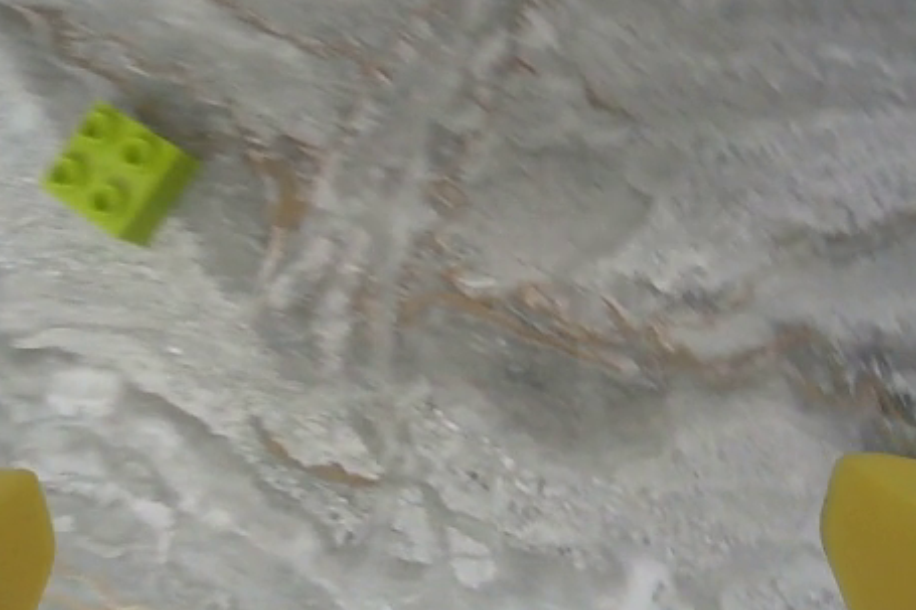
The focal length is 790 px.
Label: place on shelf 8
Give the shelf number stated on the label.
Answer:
Shelf 8
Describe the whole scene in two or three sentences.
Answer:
The view looks down on a grey surface with a stone-like pattern and brownish veins. A single lime-green toy brick sits toward the upper left. The yellow tips of an open gripper show at the lower left and lower right edges.
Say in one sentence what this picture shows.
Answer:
A lime-green toy brick with four studs lies on a grey, stone-patterned surface, with two yellow gripper fingers at the bottom corners.
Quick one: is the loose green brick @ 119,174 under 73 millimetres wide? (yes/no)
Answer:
Yes.
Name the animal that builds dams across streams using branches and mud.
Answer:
The beaver
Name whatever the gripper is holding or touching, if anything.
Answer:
Nothing; it's empty.
